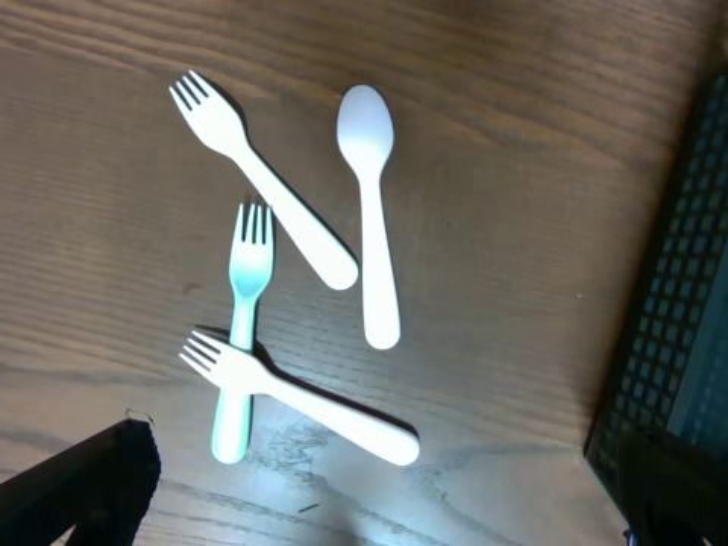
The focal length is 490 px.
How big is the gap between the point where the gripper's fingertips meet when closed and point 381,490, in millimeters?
246

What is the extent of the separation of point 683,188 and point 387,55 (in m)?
0.194

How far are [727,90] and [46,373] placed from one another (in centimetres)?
43.6

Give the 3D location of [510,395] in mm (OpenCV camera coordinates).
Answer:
(94, 78, 313)

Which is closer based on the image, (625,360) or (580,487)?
(625,360)

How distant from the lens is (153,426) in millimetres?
313

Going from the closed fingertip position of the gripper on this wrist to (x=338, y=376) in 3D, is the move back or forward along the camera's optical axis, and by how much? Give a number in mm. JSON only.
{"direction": "forward", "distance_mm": 217}

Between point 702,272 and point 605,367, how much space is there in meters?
0.096

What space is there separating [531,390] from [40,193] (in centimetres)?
32.9

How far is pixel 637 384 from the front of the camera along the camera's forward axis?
27.5cm

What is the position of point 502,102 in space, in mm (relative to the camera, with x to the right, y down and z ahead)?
(86, -106, 301)

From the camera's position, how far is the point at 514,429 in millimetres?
315

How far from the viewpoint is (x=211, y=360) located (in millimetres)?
305

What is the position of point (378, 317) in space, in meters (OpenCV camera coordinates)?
(0.009, 0.028, 0.306)

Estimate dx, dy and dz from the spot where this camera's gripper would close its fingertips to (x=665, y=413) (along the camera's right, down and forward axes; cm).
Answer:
(14.9, 3.6, 14.5)

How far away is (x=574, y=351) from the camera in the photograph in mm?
312

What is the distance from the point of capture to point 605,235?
1.008 ft

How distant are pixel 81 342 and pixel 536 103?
319 millimetres

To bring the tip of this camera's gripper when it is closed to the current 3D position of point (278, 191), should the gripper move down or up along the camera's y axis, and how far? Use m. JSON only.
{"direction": "up", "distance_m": 0.083}

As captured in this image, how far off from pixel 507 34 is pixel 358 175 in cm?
12.6

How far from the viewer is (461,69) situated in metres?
0.300

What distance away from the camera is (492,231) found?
1.006 ft

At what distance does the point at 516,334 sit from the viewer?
311mm
